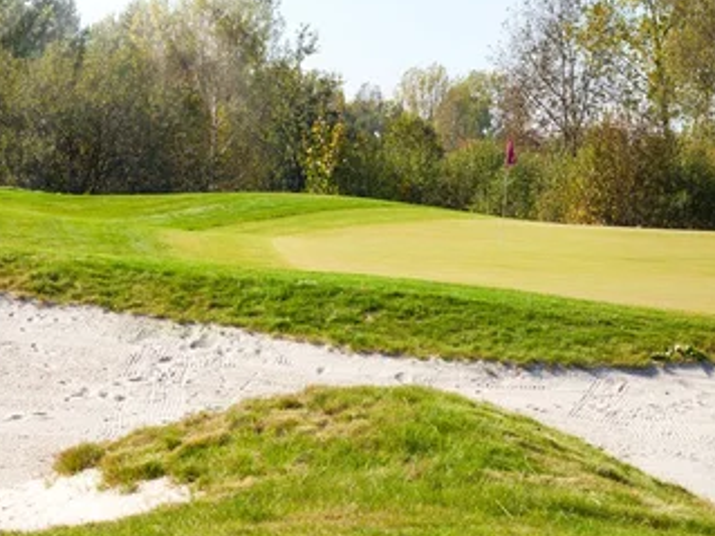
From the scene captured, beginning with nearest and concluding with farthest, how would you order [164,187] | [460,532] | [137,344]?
[460,532] → [137,344] → [164,187]

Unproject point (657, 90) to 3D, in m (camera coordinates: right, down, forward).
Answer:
(19.21, -11.33, 61.37)

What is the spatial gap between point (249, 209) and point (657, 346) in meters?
21.3

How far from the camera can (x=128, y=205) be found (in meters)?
35.2

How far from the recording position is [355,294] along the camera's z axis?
57.2 ft

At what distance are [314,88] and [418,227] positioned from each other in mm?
38180

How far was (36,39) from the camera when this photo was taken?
7152cm

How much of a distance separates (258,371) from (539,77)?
53620mm

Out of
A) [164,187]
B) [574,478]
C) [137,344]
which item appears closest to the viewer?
[574,478]

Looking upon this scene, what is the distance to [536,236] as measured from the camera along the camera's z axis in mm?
29290

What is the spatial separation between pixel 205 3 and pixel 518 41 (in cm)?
2325

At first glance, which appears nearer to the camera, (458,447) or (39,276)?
(458,447)

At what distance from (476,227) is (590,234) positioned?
3.86 metres

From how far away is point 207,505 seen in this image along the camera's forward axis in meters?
8.18

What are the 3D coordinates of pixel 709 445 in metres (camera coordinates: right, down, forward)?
(4.60, 2.32, 12.52)

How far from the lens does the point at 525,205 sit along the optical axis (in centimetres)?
5884

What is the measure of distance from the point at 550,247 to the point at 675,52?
1461 inches

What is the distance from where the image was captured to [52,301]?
16.2 metres

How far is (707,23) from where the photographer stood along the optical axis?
58.3 metres

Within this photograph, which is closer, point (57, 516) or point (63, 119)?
point (57, 516)

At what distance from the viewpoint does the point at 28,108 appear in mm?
52632

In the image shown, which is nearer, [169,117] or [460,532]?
[460,532]

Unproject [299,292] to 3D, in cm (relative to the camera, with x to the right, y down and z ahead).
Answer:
(-106, 45, 1741)
